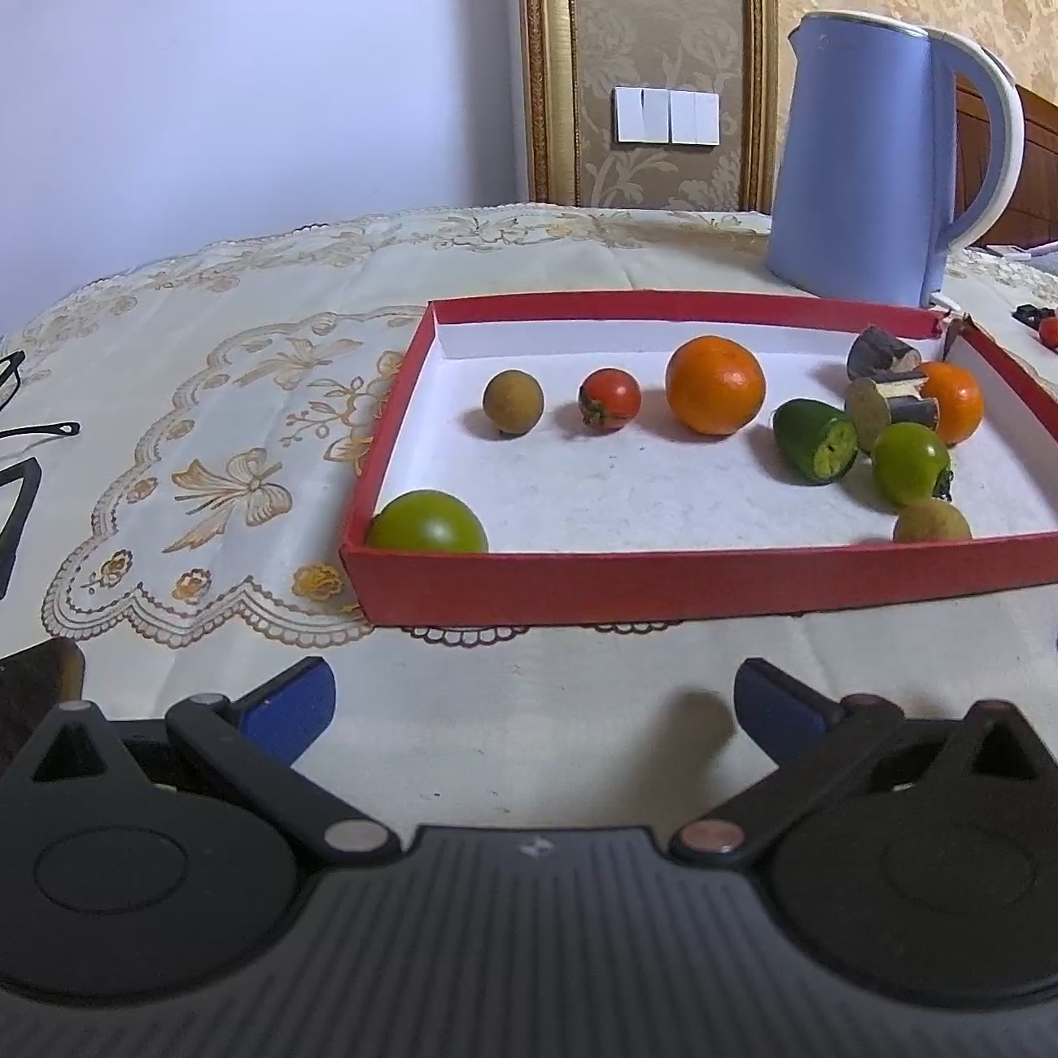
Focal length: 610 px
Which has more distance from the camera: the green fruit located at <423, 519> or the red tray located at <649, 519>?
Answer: the red tray
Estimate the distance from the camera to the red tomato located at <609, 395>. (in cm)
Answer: 24.3 centimeters
